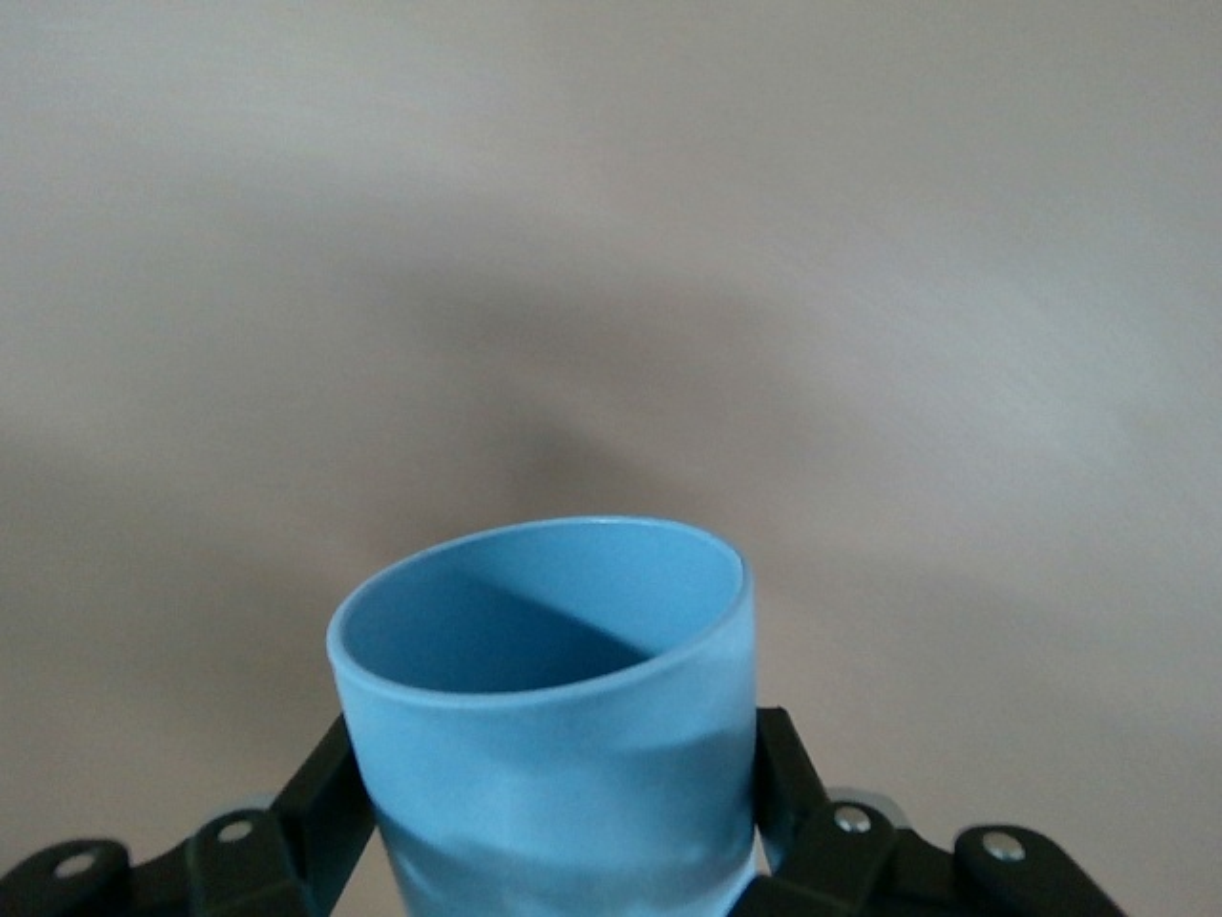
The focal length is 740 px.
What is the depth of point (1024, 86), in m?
0.237
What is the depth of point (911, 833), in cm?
11.3
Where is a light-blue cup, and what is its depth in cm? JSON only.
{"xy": [510, 778], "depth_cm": 10.4}
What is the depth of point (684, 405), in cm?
27.7
